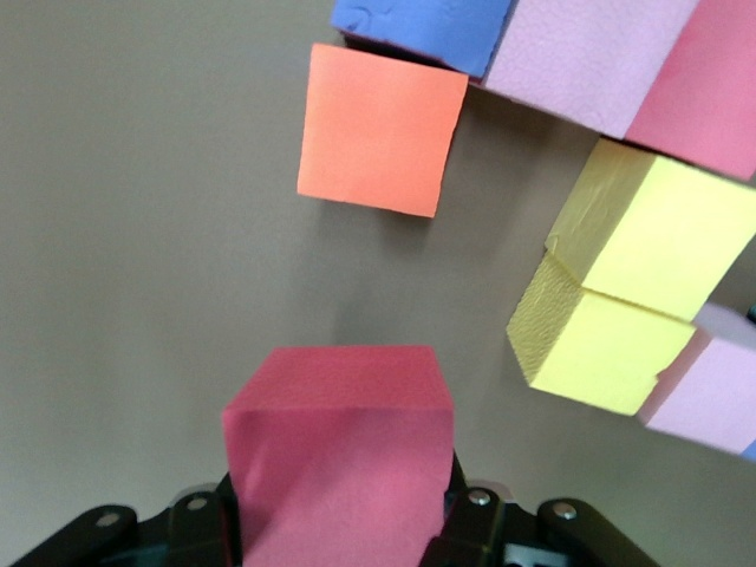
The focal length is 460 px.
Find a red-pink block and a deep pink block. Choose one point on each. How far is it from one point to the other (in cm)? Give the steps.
Red-pink block: pixel (339, 431), depth ≈ 12.3 cm
Deep pink block: pixel (697, 115), depth ≈ 17.7 cm
Gap in the image plane ≈ 17.2 cm
Depth gap = 17.7 − 12.3 = 5.4 cm
Distance = √(gap in the image plane² + depth gap²) = √(17.2² + 5.4²) = 18.0 cm
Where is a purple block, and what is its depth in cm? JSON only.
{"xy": [579, 59], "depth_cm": 16.9}
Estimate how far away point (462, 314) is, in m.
0.291
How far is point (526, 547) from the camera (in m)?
0.102
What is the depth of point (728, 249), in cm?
20.3
